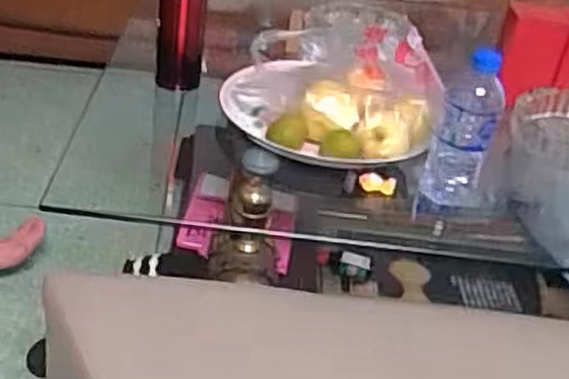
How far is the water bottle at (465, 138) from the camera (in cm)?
96.4
